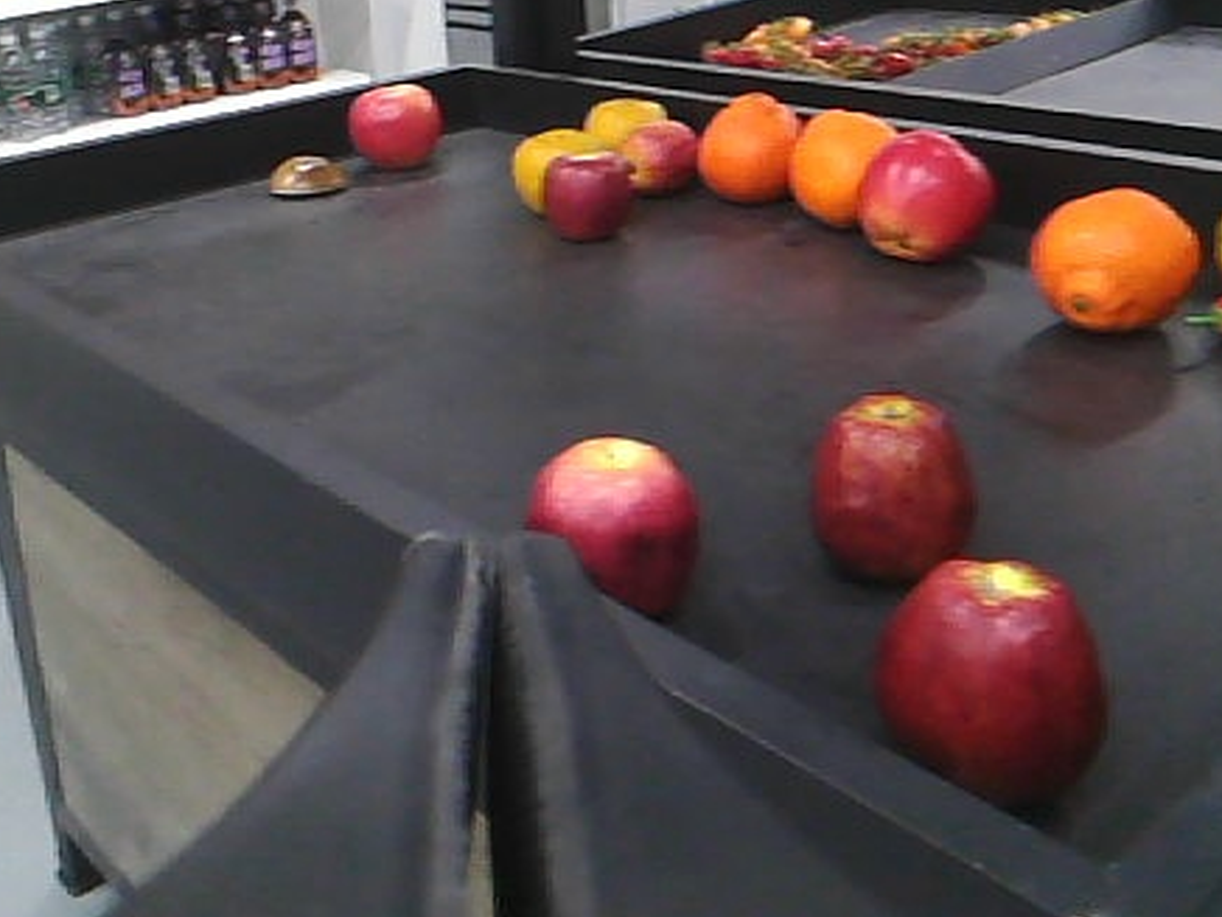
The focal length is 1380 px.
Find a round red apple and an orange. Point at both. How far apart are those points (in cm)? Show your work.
Round red apple: pixel (926, 189), depth ~ 101.7 cm
Orange: pixel (1114, 259), depth ~ 86.0 cm
Difference across the image ~ 8.5 cm
Depth difference = 101.7 - 86.0 = 15.7 cm
Total distance = sqrt(difference across the image**2 + depth difference**2) = sqrt(8.5**2 + 15.7**2) = 17.9 cm
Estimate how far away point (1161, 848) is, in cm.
38.2
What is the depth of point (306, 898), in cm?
6.7
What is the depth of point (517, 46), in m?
1.588
